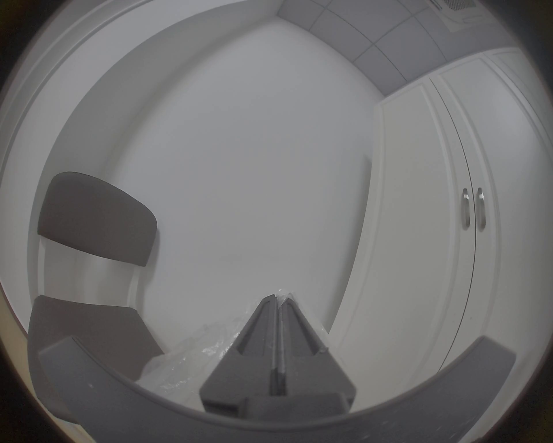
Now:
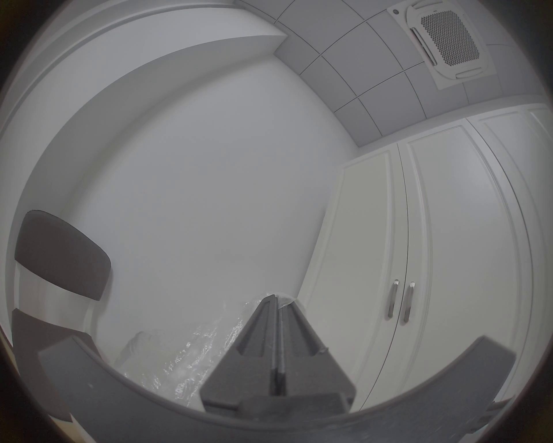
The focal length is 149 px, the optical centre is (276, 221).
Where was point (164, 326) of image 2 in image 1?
[221, 284]
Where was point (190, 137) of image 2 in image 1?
[222, 92]
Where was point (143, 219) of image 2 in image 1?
[188, 172]
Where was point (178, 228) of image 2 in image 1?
[227, 176]
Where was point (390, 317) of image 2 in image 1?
[467, 225]
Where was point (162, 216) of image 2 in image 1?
[208, 166]
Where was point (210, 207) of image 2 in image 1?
[257, 152]
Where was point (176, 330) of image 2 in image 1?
[234, 287]
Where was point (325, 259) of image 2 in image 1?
[384, 189]
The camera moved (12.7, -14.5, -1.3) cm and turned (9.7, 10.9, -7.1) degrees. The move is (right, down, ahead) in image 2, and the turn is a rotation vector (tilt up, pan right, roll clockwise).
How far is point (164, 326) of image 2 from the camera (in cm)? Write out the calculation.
In image 1: (221, 284)
Lens distortion: too large to triangulate
Depth ≈ 45.0 cm
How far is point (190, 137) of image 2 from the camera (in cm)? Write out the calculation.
In image 1: (222, 92)
Lens distortion: too large to triangulate
Depth ≈ 61.0 cm
